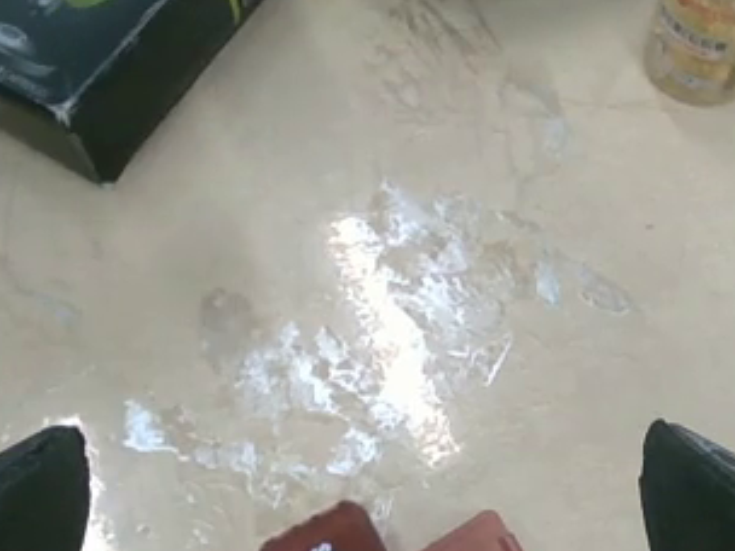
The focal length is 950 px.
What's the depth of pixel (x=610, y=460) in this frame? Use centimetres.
It's about 34.6 centimetres away.
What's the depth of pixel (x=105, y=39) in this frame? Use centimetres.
It's about 38.8 centimetres away.
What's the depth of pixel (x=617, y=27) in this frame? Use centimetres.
It's about 43.9 centimetres away.
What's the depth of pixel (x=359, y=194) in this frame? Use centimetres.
It's about 40.7 centimetres away.
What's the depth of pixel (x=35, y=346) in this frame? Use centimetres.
It's about 38.5 centimetres away.
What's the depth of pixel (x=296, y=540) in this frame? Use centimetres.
It's about 31.9 centimetres away.
